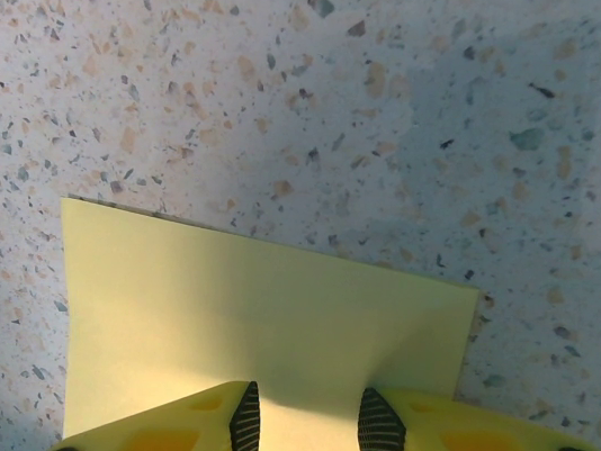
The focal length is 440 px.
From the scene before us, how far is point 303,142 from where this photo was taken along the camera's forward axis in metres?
0.081

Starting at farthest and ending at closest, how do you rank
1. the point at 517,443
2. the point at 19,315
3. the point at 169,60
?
the point at 19,315 → the point at 169,60 → the point at 517,443

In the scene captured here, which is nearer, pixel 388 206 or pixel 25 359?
pixel 388 206

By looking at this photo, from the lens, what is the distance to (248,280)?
0.093 meters

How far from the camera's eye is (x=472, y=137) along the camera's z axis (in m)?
0.071

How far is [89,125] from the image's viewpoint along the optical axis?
0.099 m

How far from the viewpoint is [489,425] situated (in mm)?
68

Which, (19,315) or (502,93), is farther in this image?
(19,315)

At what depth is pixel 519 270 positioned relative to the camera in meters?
0.073

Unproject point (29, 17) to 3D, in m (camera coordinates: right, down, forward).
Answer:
(-0.059, -0.045, 0.098)

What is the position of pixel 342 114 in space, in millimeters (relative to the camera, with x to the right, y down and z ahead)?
(7, -19, 77)

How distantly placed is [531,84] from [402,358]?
53mm

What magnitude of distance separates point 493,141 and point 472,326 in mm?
33

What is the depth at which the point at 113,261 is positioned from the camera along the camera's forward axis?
10.6 cm

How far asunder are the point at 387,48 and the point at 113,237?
0.073m

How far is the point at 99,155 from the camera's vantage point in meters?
0.100

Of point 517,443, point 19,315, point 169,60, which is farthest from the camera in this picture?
point 19,315

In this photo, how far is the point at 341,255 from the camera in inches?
3.30

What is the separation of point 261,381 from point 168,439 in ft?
0.105

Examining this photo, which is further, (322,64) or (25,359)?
(25,359)

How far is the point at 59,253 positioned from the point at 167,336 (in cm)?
3.6

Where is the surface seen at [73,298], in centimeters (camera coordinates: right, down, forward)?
(-5.9, 1.9, 11.4)

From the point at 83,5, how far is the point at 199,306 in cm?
6.8
